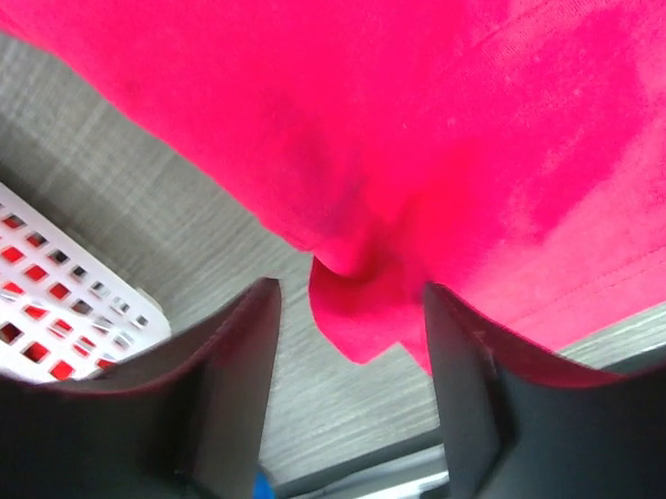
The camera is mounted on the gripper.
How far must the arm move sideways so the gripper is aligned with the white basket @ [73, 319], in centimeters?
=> left by 10.7 centimeters
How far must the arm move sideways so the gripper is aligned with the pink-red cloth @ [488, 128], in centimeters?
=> right by 4.6 centimeters
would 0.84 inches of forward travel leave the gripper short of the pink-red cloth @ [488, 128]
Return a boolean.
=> true
